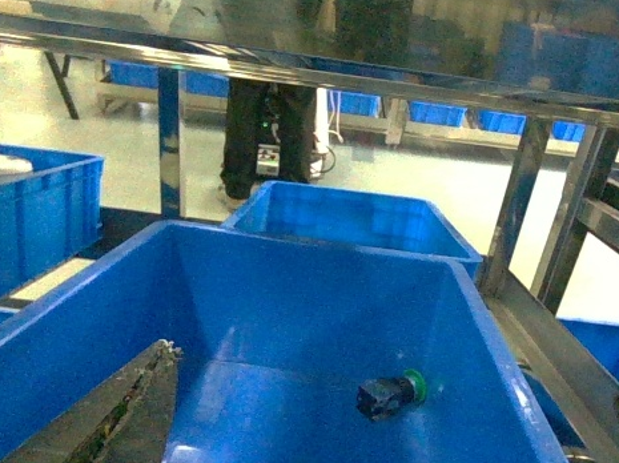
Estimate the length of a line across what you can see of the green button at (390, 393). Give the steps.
Real size ~ 4.0 cm
Endpoints: (387, 379), (396, 413)
Apparent size = sqrt((396 - 387)**2 + (413 - 379)**2) = 35 px
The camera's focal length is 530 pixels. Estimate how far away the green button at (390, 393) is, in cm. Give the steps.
Distance from the camera = focal length * real size / apparent size = 530 * 4.0 / 35 = 60.6 cm
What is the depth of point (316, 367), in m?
0.65
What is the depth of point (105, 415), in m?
0.07
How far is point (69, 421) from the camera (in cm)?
7.5
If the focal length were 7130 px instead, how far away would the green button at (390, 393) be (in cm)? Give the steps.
Distance from the camera = focal length * real size / apparent size = 7130 * 4.0 / 35 = 814.9 cm
